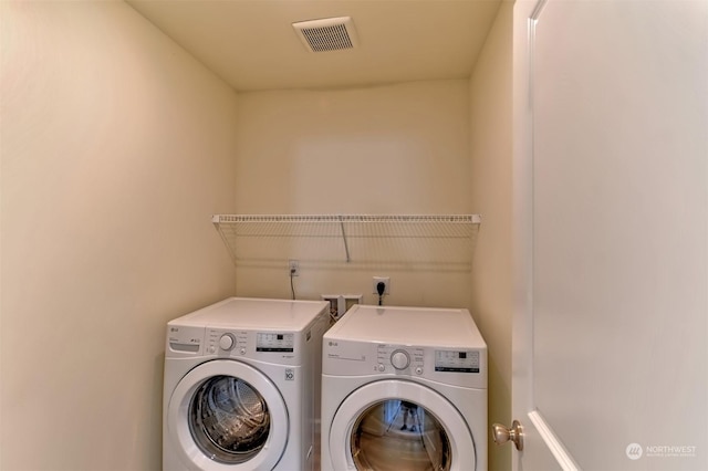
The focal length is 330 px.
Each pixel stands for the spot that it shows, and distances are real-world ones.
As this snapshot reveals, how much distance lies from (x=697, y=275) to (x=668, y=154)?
14 cm

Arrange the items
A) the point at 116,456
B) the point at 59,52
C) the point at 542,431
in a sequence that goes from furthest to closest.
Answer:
the point at 116,456 > the point at 59,52 > the point at 542,431

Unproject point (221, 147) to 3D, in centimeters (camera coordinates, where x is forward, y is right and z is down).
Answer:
(214, -85, -57)

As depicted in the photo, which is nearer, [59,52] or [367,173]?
[59,52]

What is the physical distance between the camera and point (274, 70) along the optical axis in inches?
79.1

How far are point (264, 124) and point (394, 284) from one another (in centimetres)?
140

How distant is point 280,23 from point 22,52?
0.96m

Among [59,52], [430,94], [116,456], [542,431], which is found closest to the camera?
[542,431]

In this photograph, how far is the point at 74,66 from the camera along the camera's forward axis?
3.90 ft

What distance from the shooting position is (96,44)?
49.9 inches

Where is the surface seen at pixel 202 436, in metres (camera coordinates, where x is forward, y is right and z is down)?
(1.54, -0.70, 0.93)

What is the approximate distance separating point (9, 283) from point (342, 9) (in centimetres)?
158

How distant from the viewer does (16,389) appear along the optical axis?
1024 mm

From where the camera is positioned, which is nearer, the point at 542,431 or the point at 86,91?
the point at 542,431

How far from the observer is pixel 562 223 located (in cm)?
61

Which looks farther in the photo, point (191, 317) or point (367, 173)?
point (367, 173)

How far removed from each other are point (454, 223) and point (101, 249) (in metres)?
1.79

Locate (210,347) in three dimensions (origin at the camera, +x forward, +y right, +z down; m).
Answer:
(1.45, -0.63, 0.49)

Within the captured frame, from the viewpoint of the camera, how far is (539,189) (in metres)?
0.71

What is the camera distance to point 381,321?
166 cm

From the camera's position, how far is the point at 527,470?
73 centimetres

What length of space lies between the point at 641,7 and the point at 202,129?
6.54ft

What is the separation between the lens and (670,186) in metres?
0.38
